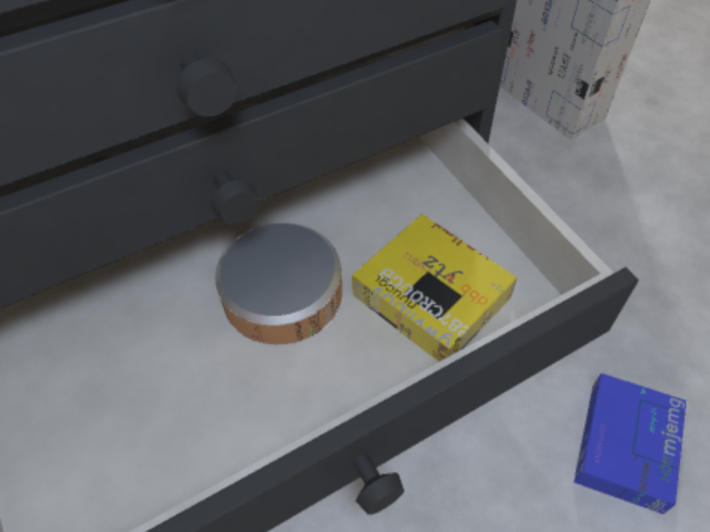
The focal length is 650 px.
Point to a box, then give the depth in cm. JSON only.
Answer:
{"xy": [433, 288], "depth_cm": 44.0}

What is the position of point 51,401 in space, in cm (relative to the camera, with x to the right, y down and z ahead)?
(-19.4, 8.7, 42.7)

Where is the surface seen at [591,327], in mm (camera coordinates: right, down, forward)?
(154, 40, 419)

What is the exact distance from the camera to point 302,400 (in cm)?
42.4

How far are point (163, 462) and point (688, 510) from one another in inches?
14.64

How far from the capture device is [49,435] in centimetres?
41.3

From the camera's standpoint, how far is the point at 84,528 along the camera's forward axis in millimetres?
380

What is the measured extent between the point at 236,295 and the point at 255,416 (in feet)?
0.258

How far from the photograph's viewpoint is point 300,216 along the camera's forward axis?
0.514 m

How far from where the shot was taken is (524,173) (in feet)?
2.196

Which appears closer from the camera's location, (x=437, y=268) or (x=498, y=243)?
(x=437, y=268)

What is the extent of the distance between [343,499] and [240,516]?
0.520 feet

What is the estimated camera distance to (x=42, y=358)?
445 millimetres

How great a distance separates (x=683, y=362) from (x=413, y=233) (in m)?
0.267

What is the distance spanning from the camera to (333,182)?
1.756 feet

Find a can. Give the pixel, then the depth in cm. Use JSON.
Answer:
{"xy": [279, 283], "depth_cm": 43.5}

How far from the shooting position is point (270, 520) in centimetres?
36.6

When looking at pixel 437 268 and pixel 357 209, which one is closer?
pixel 437 268
